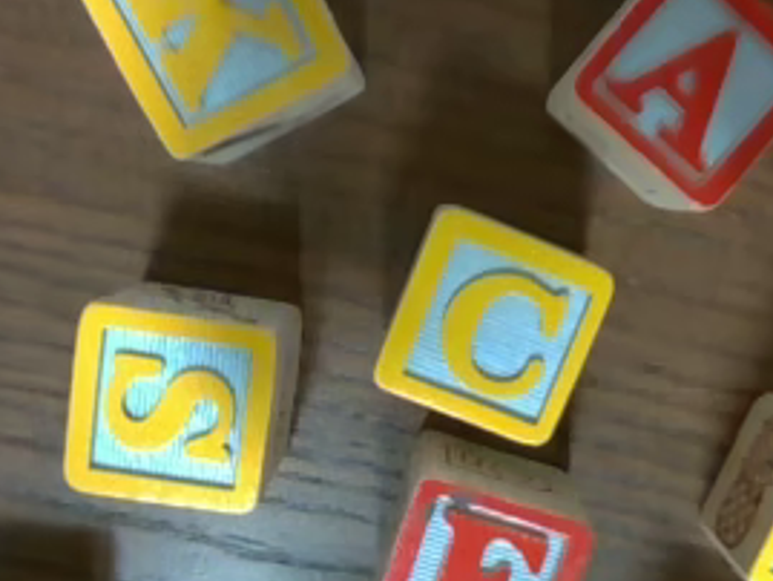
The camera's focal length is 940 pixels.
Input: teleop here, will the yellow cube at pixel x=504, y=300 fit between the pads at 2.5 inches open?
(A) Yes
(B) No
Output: (A) Yes
